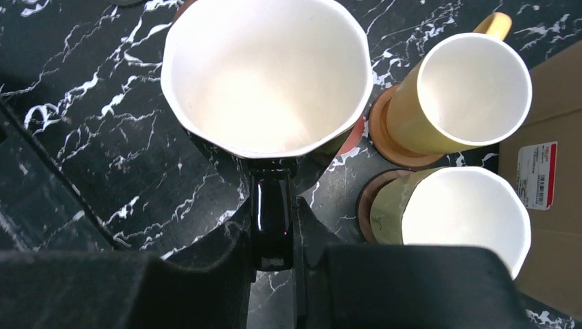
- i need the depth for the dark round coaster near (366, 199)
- Approximately 298 millimeters
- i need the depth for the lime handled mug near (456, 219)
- Approximately 191 millimeters
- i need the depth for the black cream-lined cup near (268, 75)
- Approximately 149 millimeters
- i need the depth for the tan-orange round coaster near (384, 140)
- Approximately 302 millimeters
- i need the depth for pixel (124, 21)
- Approximately 317 millimeters
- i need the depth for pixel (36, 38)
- Approximately 314 millimeters
